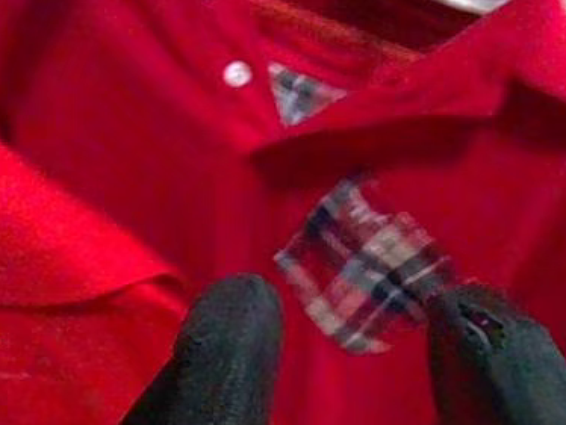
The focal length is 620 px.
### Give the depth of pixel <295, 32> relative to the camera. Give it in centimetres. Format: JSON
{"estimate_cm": 30.8}

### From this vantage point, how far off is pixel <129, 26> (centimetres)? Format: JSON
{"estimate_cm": 29.4}

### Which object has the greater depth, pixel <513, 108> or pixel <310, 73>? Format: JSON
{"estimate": "pixel <310, 73>"}

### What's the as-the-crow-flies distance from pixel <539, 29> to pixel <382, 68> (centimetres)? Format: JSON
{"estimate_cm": 8.9}

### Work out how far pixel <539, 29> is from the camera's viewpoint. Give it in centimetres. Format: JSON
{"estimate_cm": 22.6}

